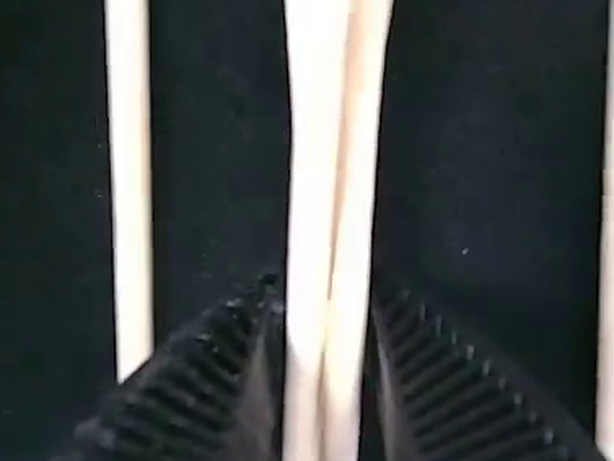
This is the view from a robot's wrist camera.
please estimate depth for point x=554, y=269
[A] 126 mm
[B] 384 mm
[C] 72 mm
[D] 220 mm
[A] 126 mm
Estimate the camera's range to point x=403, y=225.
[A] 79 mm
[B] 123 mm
[B] 123 mm
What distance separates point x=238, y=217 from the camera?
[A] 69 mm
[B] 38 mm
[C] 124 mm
[C] 124 mm
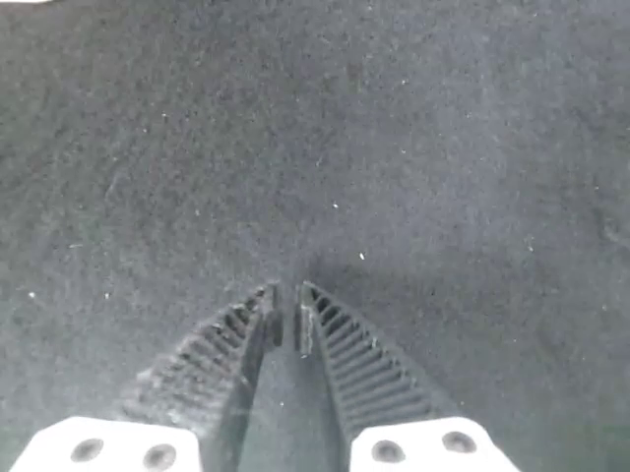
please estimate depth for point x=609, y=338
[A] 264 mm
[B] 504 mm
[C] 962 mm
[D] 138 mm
[D] 138 mm
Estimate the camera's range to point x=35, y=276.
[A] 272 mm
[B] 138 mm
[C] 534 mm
[B] 138 mm
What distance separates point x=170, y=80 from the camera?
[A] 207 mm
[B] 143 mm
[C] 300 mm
[B] 143 mm
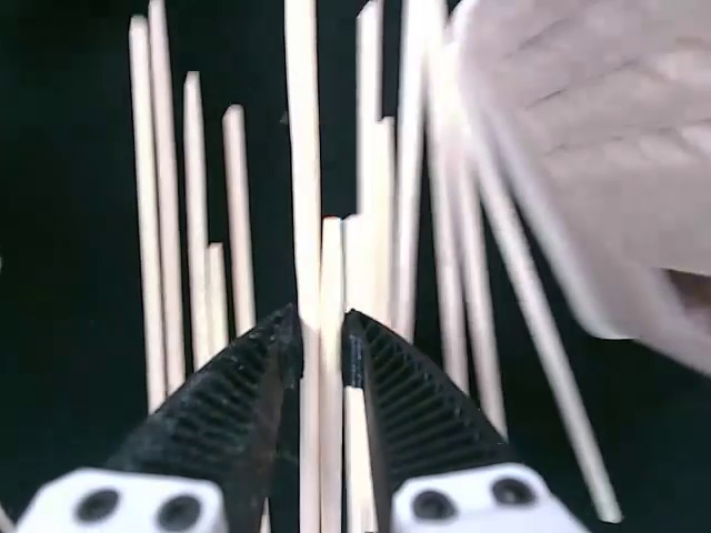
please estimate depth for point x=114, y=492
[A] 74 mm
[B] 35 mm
[A] 74 mm
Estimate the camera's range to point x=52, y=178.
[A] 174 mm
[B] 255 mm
[A] 174 mm
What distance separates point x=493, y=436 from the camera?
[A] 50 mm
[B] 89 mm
[B] 89 mm
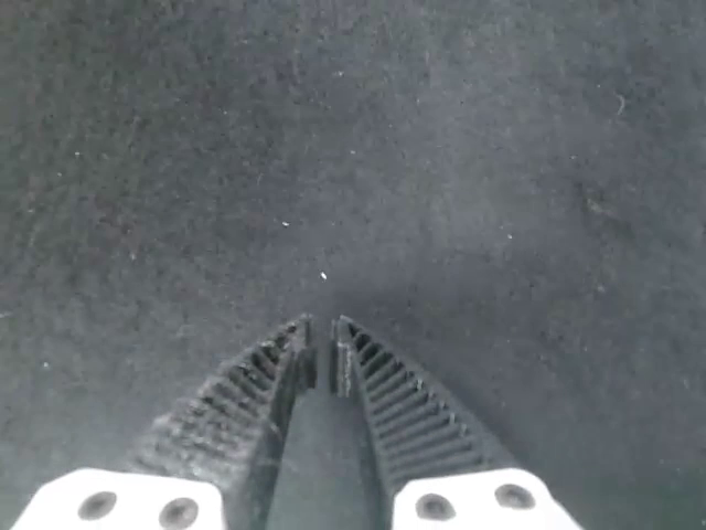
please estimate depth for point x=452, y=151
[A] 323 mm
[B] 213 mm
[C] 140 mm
[C] 140 mm
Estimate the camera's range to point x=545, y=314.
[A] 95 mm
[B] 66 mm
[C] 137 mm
[C] 137 mm
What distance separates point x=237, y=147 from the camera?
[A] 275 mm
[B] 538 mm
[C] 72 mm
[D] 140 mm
[D] 140 mm
